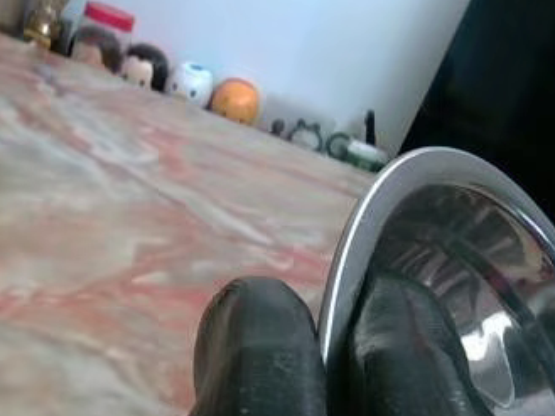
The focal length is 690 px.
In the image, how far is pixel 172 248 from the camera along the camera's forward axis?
470mm

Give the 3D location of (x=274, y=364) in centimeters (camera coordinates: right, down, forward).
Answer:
(0.0, 1.7, 7.0)

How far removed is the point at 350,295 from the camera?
0.09 metres

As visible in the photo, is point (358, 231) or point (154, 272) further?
point (154, 272)

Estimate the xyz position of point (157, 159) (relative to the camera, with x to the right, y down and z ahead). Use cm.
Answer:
(-11.1, -4.5, 63.8)

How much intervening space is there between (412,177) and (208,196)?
475mm

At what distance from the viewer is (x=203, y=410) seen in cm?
6.5

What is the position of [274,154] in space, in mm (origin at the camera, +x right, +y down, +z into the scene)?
(-4, -63, 816)

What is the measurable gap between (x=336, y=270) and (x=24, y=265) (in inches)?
12.60

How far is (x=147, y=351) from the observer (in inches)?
13.53

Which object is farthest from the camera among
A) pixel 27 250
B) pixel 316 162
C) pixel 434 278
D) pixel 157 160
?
pixel 316 162

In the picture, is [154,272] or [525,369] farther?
[154,272]

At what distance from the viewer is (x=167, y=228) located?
0.50 meters

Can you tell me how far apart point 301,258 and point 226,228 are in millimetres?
64

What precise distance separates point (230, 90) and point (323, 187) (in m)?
0.80

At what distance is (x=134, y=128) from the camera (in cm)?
70.1

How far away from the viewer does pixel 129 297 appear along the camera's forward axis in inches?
15.22

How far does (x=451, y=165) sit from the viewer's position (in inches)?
5.64

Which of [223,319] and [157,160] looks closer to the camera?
[223,319]

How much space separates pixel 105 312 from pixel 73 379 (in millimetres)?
65

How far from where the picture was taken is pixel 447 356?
7.4cm

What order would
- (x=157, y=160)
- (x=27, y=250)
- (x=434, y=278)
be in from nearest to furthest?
(x=434, y=278) → (x=27, y=250) → (x=157, y=160)

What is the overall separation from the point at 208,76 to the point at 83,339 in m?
1.22
